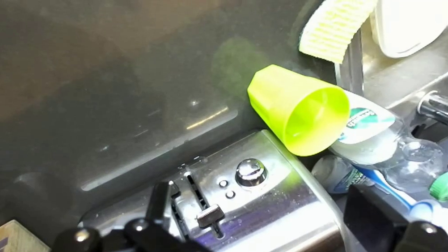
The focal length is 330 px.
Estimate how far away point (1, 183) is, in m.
0.409
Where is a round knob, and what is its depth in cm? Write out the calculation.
Position in the image: (251, 172)
Edges: (235, 172), (267, 172)
Apparent span = 267 - 235 = 32 px
Real span ≈ 3.6 cm
Distance = focal length × real span / apparent span = 330 × 3.6 / 32 = 37.1 cm
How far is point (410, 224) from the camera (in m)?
0.122
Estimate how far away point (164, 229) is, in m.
0.114
